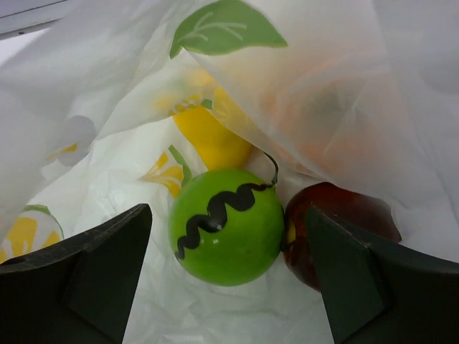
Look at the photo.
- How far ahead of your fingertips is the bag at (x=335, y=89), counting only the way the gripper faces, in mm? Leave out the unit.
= 111
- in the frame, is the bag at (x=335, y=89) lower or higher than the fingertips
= higher
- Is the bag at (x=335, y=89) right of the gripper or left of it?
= right
